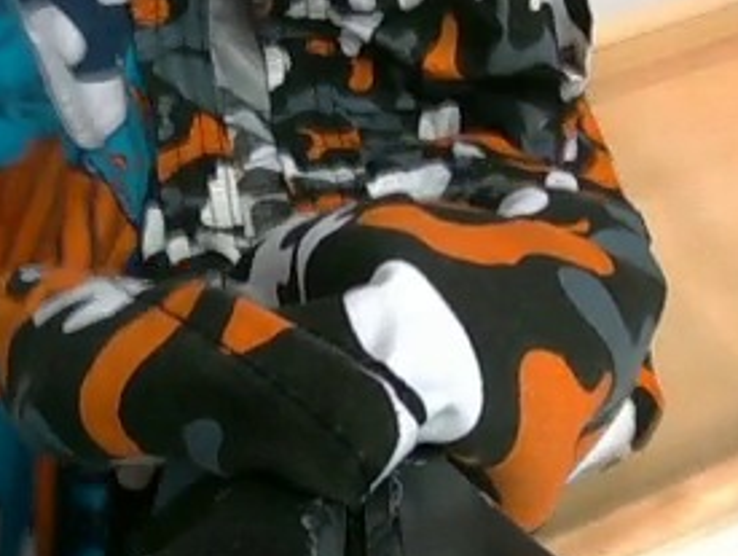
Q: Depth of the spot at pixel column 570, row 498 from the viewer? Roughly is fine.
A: 43 cm
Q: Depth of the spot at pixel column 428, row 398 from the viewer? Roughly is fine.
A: 12 cm
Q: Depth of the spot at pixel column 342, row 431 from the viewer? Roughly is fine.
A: 10 cm
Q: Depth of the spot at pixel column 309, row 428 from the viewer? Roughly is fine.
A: 11 cm
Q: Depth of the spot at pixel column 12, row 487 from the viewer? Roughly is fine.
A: 24 cm
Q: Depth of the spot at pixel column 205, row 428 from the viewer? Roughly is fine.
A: 11 cm
